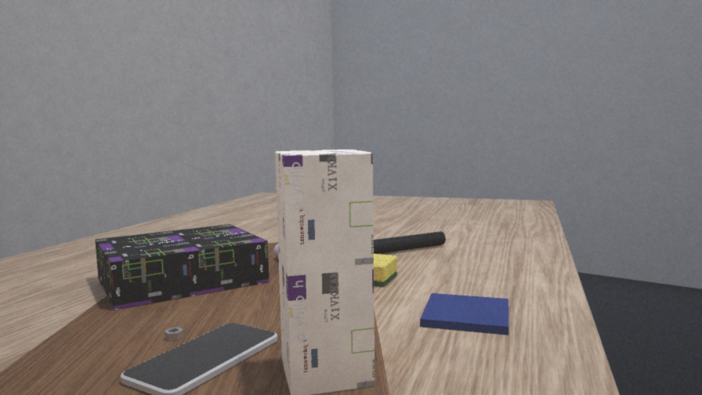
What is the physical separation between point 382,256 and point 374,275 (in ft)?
0.167

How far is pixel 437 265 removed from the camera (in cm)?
82.7

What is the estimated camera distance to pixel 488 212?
51.84 inches

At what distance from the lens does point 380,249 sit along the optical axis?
0.888m

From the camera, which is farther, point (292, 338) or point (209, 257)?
point (209, 257)

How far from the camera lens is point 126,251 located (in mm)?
681

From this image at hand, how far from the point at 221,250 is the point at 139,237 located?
150 mm

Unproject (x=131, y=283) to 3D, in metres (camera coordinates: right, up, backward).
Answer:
(-0.270, -0.105, -0.643)

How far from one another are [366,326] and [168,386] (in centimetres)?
16.9

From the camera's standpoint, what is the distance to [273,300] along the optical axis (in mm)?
665

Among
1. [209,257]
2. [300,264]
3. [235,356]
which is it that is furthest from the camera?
[209,257]

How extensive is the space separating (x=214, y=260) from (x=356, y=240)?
1.104 ft

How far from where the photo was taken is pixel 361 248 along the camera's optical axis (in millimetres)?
422

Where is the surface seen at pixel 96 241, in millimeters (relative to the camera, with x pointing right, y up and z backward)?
(-361, -63, -745)

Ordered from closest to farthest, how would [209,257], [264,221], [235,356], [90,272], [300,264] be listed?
[300,264], [235,356], [209,257], [90,272], [264,221]

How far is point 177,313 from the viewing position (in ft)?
2.048

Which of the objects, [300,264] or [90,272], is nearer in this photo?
[300,264]

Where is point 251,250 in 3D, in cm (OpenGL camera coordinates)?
(-13.7, -7.3, -72.3)

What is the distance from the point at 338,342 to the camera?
427 millimetres

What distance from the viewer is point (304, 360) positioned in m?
0.422

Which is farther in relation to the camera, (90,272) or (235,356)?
(90,272)

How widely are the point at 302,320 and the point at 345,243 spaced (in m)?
0.071

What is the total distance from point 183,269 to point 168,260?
0.077 ft
